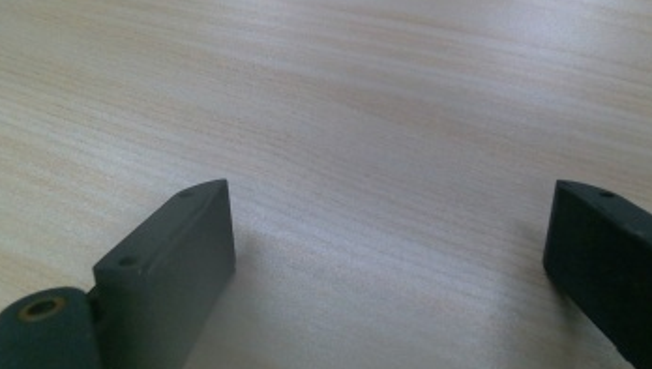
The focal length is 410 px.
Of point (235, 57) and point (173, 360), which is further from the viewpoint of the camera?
point (235, 57)

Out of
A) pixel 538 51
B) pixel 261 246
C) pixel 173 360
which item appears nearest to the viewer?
pixel 173 360

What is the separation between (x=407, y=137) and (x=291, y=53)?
5.0cm

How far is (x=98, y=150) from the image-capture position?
4.87 inches

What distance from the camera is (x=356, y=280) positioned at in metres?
0.101

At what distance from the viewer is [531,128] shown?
0.389 ft

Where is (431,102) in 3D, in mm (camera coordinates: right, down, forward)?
(33, -26, 125)

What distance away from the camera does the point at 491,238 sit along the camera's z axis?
0.340ft

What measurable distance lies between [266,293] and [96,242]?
4.8 cm

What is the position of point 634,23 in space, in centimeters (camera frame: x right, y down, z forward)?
(11.0, -5.8, 13.7)

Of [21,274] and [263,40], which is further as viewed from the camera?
[263,40]

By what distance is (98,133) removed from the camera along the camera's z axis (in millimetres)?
127

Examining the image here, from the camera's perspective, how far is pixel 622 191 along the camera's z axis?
10.7 centimetres

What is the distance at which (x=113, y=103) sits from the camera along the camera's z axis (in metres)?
0.132

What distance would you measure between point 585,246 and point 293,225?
0.067m

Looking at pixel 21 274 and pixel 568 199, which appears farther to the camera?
pixel 21 274

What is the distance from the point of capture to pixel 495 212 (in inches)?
4.21

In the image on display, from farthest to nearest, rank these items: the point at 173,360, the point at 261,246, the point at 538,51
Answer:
the point at 538,51
the point at 261,246
the point at 173,360

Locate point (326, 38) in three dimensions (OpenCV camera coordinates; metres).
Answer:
(0.001, -0.051, 0.140)

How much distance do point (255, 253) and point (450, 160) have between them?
0.060 metres

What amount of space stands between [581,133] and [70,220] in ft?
0.484

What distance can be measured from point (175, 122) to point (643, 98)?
0.147 meters

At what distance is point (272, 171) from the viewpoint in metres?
0.117
